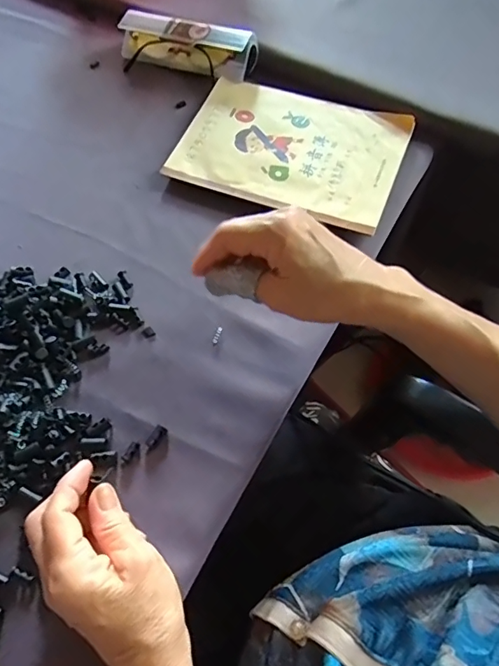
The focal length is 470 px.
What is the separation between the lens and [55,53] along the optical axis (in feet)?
1.812

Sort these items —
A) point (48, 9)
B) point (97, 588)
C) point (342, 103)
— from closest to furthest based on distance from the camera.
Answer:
1. point (97, 588)
2. point (342, 103)
3. point (48, 9)

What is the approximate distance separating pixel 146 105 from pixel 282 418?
376mm

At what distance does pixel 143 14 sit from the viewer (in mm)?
522

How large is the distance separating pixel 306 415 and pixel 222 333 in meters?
0.206

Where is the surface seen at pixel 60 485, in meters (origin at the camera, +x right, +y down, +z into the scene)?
(-0.114, 0.092, 0.286)

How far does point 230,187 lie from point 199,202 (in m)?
0.032

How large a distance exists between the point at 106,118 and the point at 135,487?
38.9 centimetres

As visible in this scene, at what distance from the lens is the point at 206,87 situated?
1.676 feet

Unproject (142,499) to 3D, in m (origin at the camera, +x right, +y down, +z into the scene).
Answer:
(-0.075, 0.117, 0.331)

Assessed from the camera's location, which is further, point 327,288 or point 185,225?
point 185,225

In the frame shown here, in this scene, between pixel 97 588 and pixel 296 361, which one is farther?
pixel 296 361

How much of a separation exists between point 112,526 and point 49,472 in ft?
0.269

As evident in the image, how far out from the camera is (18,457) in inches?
13.23

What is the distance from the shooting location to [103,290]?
40.4 centimetres

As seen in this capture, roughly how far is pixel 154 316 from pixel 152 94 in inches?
11.12

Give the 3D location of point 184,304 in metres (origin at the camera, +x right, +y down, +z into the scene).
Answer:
(-0.055, -0.024, 0.398)

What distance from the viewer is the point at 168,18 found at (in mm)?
516

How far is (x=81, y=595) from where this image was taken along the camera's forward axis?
24.9cm

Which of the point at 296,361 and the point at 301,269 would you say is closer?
the point at 301,269

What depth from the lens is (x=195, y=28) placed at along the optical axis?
1.625ft

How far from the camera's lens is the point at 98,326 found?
0.389 meters

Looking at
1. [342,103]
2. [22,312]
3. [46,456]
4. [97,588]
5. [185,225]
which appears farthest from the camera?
[342,103]
